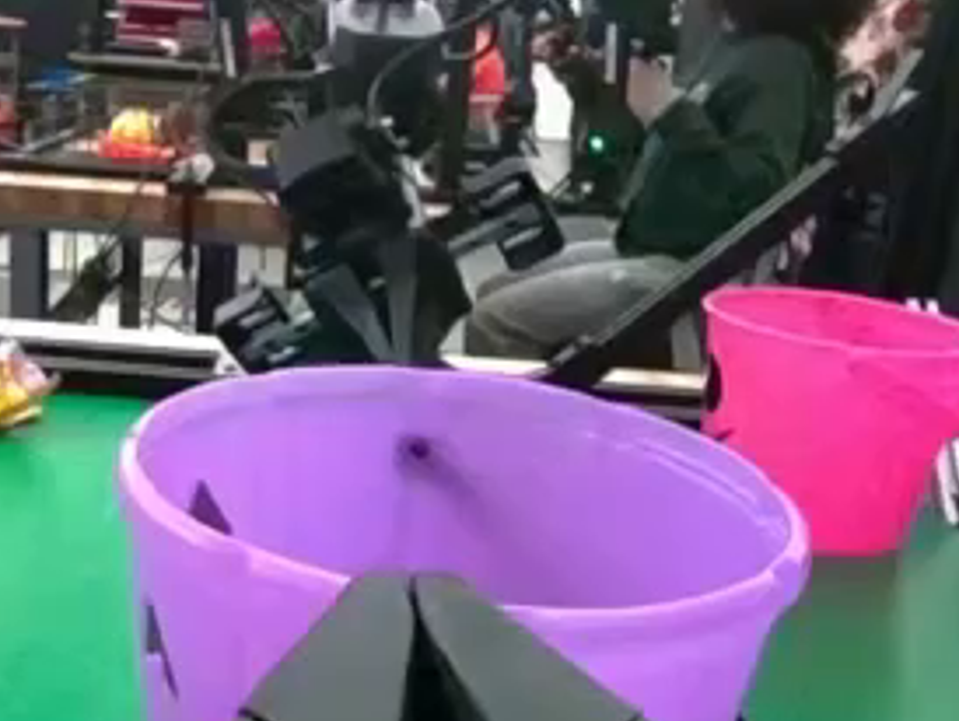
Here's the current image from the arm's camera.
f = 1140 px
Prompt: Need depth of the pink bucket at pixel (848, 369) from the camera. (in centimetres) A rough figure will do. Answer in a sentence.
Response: The camera sees the pink bucket at pixel (848, 369) at a depth of 55 centimetres.

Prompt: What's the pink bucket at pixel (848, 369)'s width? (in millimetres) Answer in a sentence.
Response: From the image, the width of the pink bucket at pixel (848, 369) is estimated at 112 millimetres.

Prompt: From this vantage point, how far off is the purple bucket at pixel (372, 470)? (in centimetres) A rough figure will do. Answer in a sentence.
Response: The z-distance from the camera to the purple bucket at pixel (372, 470) is 38 centimetres.

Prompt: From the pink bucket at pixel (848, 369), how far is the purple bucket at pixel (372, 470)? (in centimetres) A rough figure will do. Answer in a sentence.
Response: The Euclidean distance from the pink bucket at pixel (848, 369) to the purple bucket at pixel (372, 470) measures 29 centimetres.

